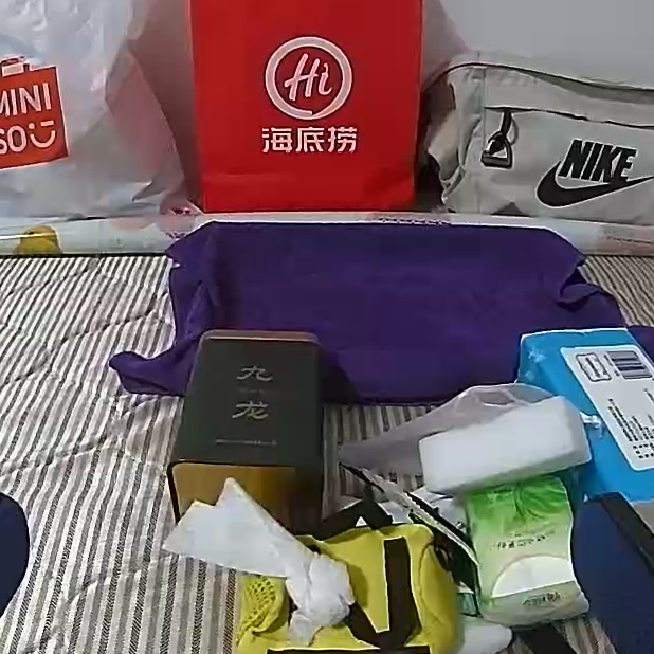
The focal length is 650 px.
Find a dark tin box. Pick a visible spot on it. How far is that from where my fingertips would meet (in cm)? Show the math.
Where the fingertips would meet: at (301, 479), depth ~ 13.1 cm
Dark tin box: at (252, 417), depth ~ 34.4 cm
Ahead = object depth - fingertip depth = 34.4 - 13.1 = 21.3 cm
Right of the fingertips ~ -2.6 cm
Down from the fingertips ~ 2.3 cm
Total distance = sqrt(ahead**2 + right**2 + down**2) = sqrt(21.3**2 + (-2.6)**2 + 2.3**2) = 21.6 cm
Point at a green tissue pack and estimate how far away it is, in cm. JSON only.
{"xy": [523, 532], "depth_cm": 29.7}
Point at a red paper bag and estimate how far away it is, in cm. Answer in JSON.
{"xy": [307, 86], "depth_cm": 61.6}
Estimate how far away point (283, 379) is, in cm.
37.3
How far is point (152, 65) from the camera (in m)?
0.659
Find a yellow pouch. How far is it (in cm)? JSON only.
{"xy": [368, 598], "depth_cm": 28.5}
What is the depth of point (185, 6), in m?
0.639
